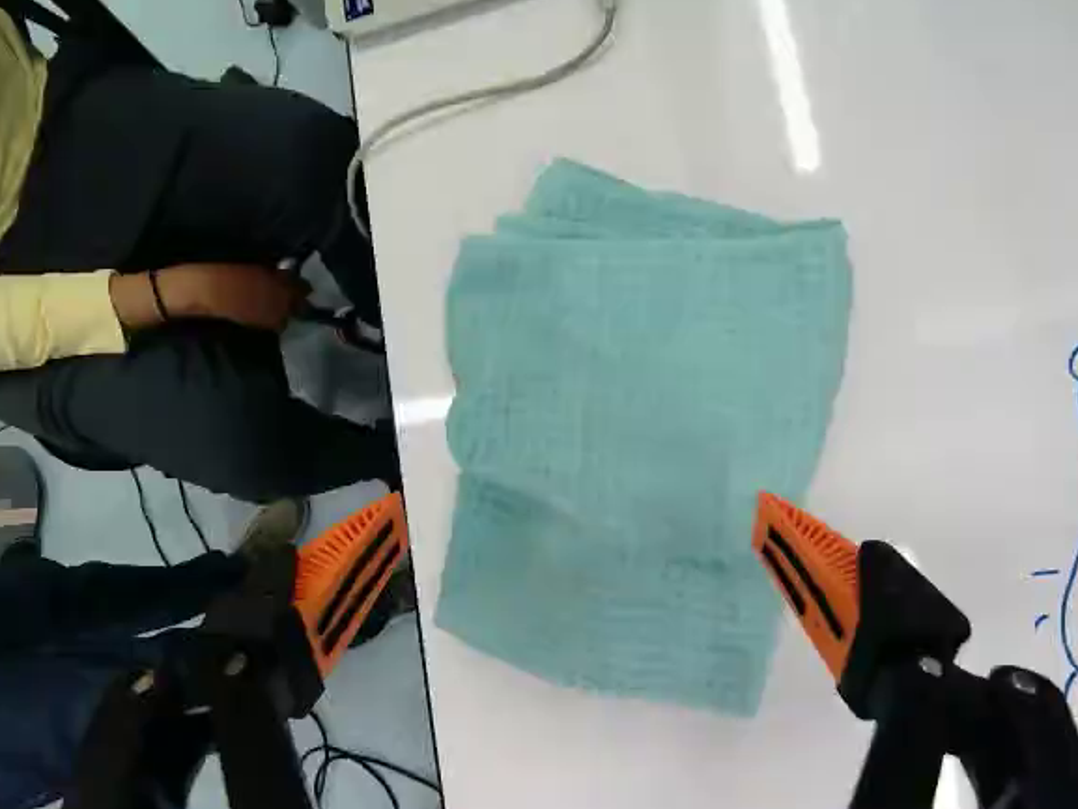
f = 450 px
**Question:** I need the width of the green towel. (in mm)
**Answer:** 169

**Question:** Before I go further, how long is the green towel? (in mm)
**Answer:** 240

